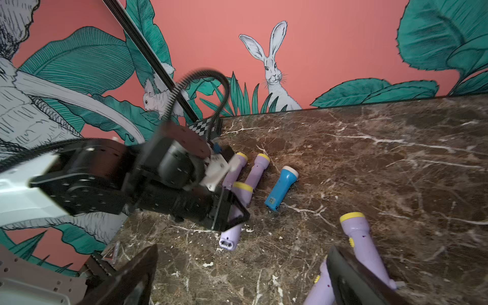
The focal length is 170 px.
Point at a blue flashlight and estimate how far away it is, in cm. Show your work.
Position in the image: (288, 176)
Endpoints: (271, 209), (292, 168)
Size in pixels = √((292 − 271)² + (209 − 168)²) = 46 px
Actual size ≈ 11.6 cm
Depth = focal length × actual size ÷ size in pixels = 170 × 11.6 ÷ 46 = 42.9 cm
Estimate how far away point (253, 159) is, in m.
0.61
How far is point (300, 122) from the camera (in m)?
0.63
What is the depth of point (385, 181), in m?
0.40
